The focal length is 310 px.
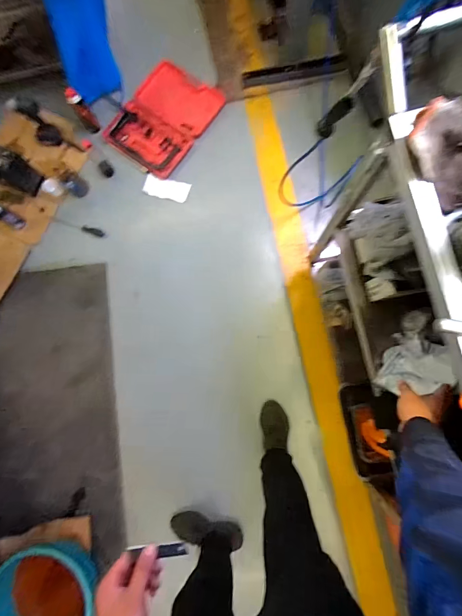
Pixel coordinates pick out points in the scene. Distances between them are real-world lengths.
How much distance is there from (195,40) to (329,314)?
1.65 metres

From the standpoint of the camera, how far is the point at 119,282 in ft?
4.72

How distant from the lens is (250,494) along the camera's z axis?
1295mm

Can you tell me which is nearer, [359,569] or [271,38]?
[359,569]

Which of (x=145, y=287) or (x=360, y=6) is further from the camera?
(x=360, y=6)

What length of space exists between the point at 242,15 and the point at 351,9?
588 mm

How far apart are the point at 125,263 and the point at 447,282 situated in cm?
129.7

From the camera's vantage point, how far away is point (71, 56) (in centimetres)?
136.2

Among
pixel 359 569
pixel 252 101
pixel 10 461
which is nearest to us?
pixel 359 569

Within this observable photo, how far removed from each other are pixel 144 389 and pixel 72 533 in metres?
0.70

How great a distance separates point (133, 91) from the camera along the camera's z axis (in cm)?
169.9

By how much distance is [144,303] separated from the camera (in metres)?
1.41

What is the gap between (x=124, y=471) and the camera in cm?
132.3

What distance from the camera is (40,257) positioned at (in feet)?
4.97

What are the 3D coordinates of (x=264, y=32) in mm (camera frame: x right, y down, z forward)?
(173, -1409, 1599)

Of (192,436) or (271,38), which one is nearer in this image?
(192,436)

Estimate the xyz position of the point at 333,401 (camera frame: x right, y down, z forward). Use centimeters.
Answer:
(43.1, 39.4, 131.6)

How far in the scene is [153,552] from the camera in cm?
46.4

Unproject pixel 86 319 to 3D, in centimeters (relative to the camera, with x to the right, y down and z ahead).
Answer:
(-78.9, 6.2, 171.3)

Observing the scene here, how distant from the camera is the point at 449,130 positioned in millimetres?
476

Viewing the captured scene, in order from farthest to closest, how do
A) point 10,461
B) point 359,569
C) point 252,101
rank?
point 252,101 > point 10,461 > point 359,569

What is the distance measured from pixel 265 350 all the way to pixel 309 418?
1.116 ft

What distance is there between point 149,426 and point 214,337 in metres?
0.48
